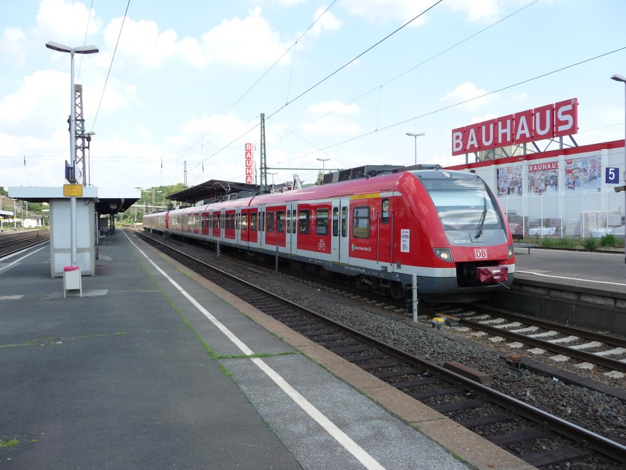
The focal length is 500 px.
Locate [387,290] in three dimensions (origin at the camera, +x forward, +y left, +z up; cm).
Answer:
(1195, -179, -134)

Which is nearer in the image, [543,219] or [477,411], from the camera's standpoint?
[477,411]

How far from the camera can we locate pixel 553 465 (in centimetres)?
394

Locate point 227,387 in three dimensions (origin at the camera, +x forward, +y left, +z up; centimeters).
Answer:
(538, 93, -165)

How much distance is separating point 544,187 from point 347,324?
2600 cm

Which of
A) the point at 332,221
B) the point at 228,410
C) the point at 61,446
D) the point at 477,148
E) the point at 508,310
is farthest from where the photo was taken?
the point at 477,148

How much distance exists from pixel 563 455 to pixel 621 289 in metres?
7.33

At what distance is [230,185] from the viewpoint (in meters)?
34.0

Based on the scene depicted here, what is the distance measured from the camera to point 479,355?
6885mm

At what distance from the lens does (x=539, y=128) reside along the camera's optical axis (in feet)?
109

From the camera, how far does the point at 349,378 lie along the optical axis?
18.8 ft

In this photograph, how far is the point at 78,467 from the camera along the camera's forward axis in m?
3.64

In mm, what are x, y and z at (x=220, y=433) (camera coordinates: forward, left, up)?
(4238, 791, -1694)

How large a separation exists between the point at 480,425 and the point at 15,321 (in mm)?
8042

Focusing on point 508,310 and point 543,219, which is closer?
point 508,310

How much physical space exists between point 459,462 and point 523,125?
3494cm

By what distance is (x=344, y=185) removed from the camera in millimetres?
13220

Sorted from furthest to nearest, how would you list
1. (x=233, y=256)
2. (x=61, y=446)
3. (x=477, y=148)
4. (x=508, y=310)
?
(x=477, y=148)
(x=233, y=256)
(x=508, y=310)
(x=61, y=446)

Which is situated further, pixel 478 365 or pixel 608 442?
pixel 478 365

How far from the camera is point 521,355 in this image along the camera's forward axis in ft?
24.0

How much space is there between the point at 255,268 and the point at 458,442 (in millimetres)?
16427

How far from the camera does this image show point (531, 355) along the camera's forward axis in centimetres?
739

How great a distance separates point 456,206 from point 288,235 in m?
7.82
